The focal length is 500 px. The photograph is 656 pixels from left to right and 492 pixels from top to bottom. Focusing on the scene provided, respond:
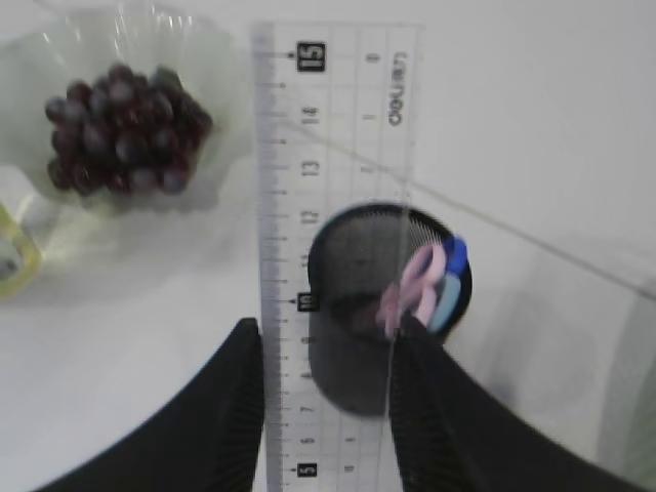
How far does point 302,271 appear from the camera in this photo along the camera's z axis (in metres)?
0.111

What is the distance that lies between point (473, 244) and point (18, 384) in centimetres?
32.6

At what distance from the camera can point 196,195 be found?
41.1 cm

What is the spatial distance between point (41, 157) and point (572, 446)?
16.45 inches

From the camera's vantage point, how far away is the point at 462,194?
1.377ft

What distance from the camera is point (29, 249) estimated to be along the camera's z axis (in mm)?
357

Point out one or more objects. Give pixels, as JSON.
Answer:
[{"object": "clear plastic ruler", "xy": [334, 235]}]

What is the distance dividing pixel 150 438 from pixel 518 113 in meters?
0.475

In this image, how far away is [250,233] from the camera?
39.1 cm

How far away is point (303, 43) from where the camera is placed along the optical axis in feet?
0.320

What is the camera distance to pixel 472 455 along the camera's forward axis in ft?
0.219

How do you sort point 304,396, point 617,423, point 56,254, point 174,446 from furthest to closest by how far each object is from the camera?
point 56,254
point 617,423
point 304,396
point 174,446

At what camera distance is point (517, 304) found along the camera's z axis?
0.360 meters

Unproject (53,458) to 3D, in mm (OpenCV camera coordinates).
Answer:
(-160, 135, 293)

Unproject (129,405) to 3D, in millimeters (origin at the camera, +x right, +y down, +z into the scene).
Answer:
(-123, 110, 312)

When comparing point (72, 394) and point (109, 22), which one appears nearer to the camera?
point (72, 394)

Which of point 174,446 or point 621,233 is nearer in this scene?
point 174,446

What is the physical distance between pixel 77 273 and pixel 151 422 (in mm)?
329
